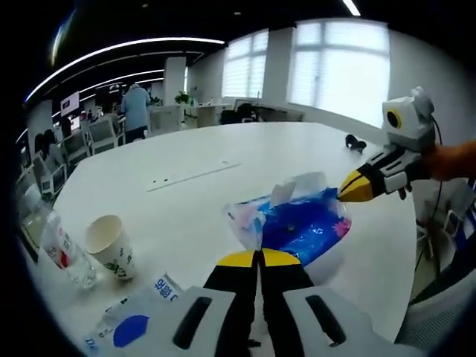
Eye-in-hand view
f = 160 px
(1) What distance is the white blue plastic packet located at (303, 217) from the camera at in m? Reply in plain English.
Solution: In this image, the depth of the white blue plastic packet located at (303, 217) is roughly 0.155 m.
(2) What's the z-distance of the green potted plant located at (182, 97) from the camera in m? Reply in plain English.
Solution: Relative to the camera, the green potted plant located at (182, 97) sits at a depth of 2.878 m.
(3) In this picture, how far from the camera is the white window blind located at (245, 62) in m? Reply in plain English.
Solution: The z-distance from the camera to the white window blind located at (245, 62) is 3.005 m.
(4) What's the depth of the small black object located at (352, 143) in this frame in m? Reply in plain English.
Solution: The camera depth at the small black object located at (352, 143) is 0.842 m.
